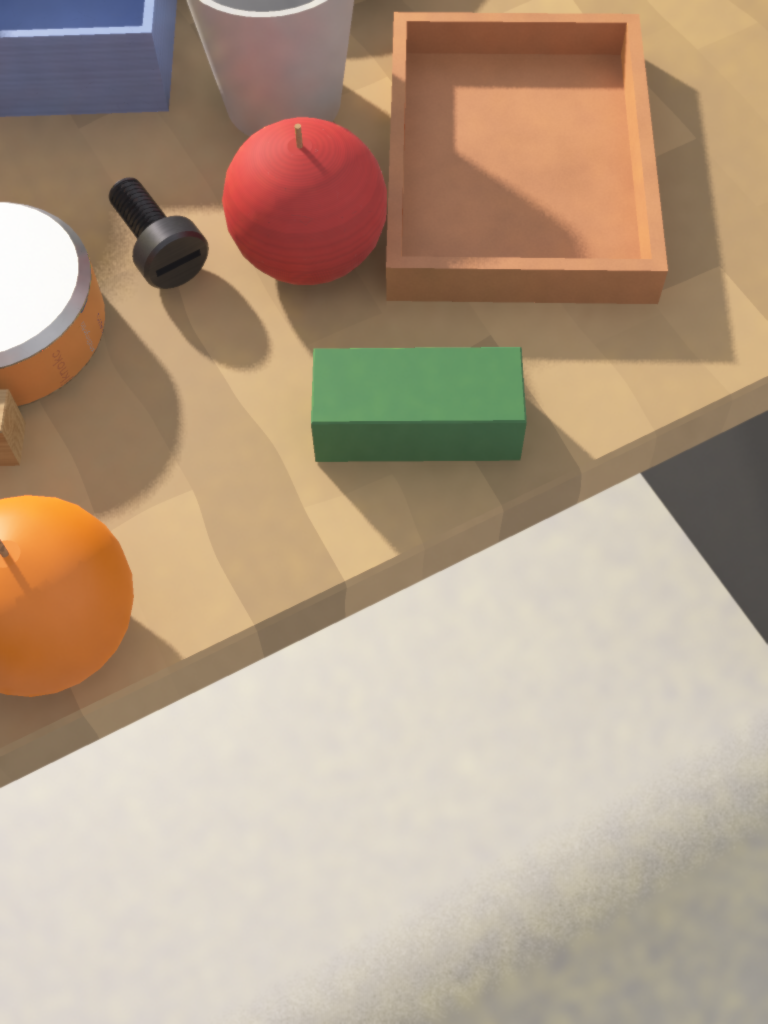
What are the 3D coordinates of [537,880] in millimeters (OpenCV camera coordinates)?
(144, 347, 1136)

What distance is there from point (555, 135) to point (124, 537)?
0.269m

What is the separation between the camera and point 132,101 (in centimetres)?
55.7

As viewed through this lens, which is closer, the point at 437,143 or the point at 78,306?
the point at 78,306

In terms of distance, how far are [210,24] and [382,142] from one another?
0.096m

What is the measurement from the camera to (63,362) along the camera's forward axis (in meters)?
0.475

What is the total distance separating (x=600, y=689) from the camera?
4.021 ft

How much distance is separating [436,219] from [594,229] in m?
0.068

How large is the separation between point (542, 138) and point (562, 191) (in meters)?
0.033

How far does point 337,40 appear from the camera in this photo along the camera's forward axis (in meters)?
0.511

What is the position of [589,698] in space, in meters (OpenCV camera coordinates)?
(0.208, 0.189, 1.221)

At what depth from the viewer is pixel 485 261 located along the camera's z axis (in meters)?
0.490

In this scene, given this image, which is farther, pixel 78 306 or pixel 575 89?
pixel 575 89

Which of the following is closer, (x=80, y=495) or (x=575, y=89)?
(x=80, y=495)

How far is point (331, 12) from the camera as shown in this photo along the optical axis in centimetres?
49.1

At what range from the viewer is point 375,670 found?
1238 millimetres

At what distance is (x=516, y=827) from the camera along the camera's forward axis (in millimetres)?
1160
